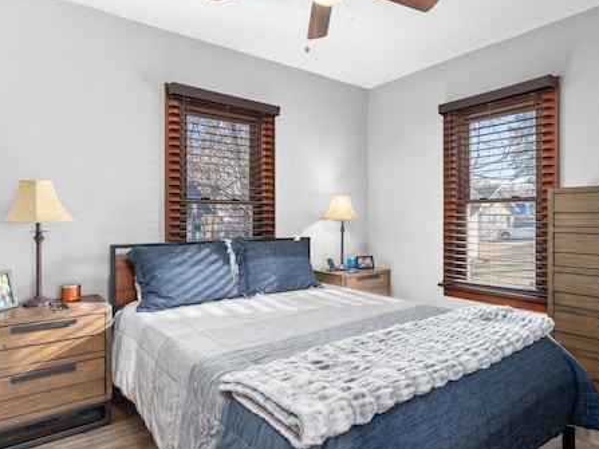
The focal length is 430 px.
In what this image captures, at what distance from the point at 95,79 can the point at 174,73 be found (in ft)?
1.84

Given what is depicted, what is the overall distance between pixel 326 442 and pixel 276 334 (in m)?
0.90

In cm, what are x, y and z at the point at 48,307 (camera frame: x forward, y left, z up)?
(258, 143, -47)

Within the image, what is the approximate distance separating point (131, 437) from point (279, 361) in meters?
1.43

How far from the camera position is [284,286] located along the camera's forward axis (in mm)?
3223

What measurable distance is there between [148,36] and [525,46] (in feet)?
9.35

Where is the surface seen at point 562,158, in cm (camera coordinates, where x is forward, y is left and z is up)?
(295, -190, 48)

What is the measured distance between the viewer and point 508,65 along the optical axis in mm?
3249

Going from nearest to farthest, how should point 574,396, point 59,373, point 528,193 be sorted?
point 574,396
point 59,373
point 528,193

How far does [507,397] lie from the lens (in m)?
1.62

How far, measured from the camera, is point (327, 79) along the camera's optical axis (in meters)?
4.23

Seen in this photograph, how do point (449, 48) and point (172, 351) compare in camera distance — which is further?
point (449, 48)

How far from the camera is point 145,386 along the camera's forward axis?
2.19 m

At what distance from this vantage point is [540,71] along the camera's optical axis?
3047 mm

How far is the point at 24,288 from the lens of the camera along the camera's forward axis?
9.17 feet

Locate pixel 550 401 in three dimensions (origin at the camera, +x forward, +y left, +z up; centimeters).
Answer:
(182, -109, -77)

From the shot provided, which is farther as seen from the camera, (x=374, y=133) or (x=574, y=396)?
(x=374, y=133)

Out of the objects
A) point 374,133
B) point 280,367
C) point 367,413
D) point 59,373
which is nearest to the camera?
point 367,413

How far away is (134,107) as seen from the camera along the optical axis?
10.3ft

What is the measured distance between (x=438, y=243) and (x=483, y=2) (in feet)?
6.57

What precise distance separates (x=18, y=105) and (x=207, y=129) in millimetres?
1238

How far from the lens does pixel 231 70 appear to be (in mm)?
3591

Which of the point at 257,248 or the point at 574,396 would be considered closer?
the point at 574,396
